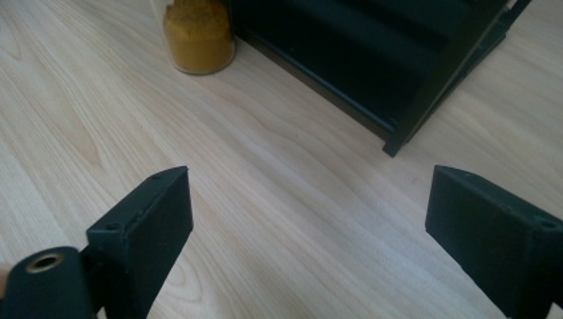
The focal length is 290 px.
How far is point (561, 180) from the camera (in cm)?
20.9
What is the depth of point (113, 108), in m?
0.23
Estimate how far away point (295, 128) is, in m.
0.22
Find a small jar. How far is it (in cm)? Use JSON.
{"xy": [194, 20], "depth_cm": 21.1}
